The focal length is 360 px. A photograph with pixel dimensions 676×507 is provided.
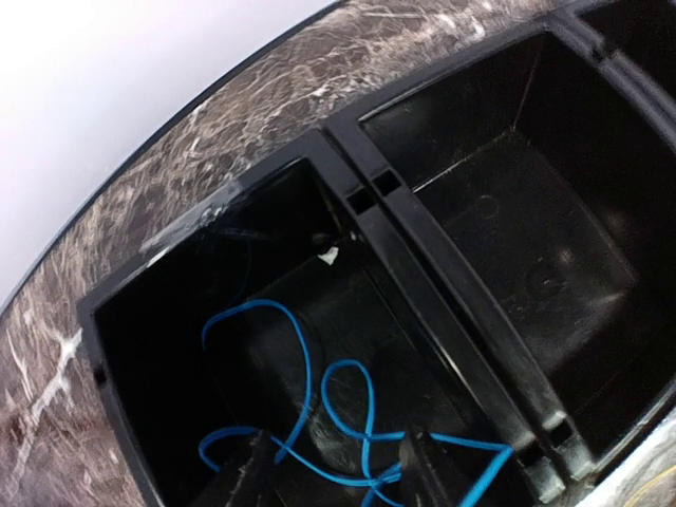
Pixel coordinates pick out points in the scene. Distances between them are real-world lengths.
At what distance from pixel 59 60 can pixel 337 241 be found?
0.225m

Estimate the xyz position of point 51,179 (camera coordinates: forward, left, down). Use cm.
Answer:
(23.1, 22.7, -6.2)

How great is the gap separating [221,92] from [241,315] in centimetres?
16.8

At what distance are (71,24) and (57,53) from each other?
0.022 meters

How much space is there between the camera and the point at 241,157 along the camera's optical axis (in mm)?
221

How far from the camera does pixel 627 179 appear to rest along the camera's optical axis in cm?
12.3

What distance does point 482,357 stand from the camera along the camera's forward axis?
0.088 meters

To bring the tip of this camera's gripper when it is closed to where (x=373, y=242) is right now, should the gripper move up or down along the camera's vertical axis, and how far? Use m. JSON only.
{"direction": "up", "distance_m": 0.058}

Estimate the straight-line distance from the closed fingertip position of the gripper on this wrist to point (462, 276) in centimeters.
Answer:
5.9

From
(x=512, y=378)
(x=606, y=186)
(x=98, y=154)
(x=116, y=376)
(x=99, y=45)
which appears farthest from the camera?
(x=98, y=154)

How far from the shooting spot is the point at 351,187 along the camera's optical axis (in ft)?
0.363

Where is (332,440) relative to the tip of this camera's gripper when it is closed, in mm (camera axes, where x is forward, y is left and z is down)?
(67, 1, 36)

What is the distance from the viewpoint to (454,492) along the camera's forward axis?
6.0cm

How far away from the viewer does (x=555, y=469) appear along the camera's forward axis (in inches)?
2.92

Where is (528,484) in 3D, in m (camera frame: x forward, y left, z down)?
(0.075, -0.054, 0.063)

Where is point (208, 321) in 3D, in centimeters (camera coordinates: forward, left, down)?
(18.3, 6.4, 3.5)

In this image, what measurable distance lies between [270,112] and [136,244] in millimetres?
126

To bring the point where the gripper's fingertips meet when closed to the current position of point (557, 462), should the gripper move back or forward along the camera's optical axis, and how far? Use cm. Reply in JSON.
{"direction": "back", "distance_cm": 1.8}

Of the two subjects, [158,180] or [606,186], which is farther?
[158,180]

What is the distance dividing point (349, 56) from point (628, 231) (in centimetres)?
20.8

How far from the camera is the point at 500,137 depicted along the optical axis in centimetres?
18.5

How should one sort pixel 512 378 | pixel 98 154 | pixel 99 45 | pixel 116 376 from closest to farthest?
1. pixel 512 378
2. pixel 116 376
3. pixel 99 45
4. pixel 98 154

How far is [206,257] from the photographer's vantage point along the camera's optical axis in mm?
134

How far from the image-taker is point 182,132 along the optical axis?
24.1 cm

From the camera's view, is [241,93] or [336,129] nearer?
[336,129]

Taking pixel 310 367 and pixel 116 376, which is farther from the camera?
pixel 310 367

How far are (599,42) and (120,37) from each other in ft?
0.927
